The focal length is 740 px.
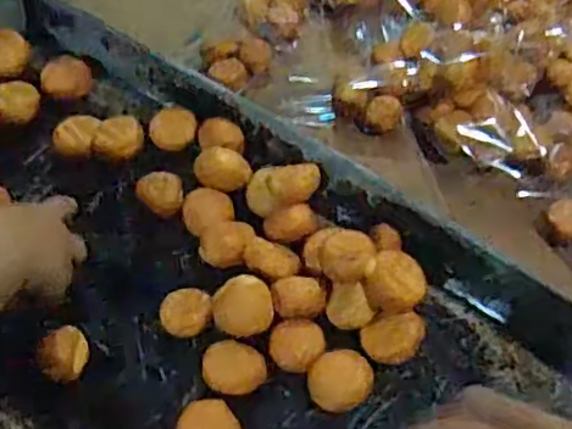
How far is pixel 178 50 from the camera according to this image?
1.039m

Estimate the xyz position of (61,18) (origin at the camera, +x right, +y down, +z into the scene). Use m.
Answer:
(-0.249, -0.217, 0.827)

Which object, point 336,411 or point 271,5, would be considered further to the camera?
point 271,5

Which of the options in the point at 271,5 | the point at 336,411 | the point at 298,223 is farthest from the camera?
the point at 271,5

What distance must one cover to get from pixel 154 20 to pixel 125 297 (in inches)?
20.39

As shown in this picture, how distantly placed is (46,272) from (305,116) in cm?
43.9

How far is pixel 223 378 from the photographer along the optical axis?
0.605m

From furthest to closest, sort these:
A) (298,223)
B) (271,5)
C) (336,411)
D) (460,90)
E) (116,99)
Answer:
1. (271,5)
2. (460,90)
3. (116,99)
4. (298,223)
5. (336,411)

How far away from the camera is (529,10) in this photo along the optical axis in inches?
39.05

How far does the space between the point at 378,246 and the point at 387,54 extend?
444 mm

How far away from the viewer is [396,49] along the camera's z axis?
1.007 m

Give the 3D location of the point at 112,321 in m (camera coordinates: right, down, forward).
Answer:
(-0.154, 0.095, 0.660)

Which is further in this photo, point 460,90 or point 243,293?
point 460,90

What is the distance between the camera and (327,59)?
1.011 m

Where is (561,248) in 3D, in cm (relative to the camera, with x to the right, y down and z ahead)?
(31.0, 3.8, 81.7)

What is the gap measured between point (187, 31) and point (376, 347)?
2.022 ft

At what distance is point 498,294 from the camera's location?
2.074 feet

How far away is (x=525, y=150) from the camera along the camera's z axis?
33.93 inches

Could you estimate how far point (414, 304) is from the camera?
2.028ft

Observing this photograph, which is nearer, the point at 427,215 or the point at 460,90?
the point at 427,215

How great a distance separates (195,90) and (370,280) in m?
0.267

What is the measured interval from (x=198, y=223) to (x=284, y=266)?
9.5 centimetres

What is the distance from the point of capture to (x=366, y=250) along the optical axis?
0.624 meters
